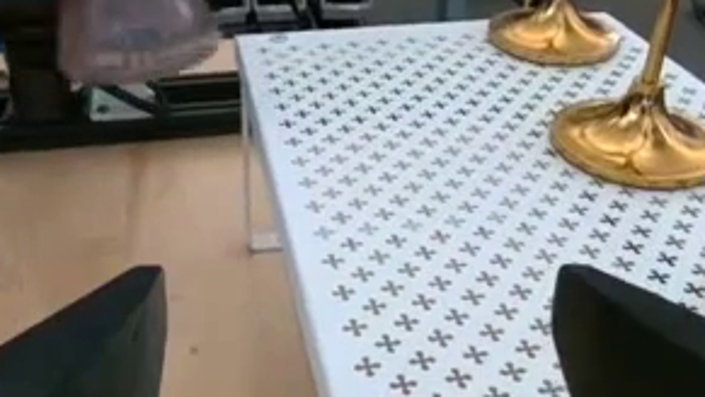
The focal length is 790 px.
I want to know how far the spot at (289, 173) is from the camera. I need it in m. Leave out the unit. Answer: 0.307
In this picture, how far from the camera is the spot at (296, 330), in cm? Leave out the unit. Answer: 42.9
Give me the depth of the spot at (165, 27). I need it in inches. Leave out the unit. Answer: 11.5
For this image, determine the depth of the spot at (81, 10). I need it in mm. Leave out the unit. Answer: 285
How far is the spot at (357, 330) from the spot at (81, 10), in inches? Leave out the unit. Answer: 6.2
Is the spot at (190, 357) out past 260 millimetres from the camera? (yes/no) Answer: yes
